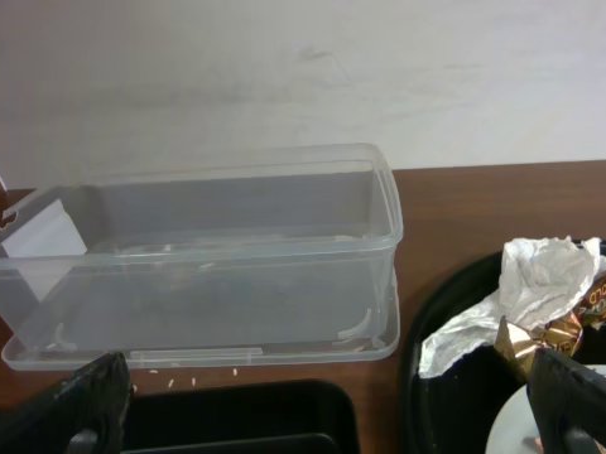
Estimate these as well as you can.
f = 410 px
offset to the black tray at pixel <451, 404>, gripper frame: 3.1 in right, 5.9 in down, 4.7 in forward
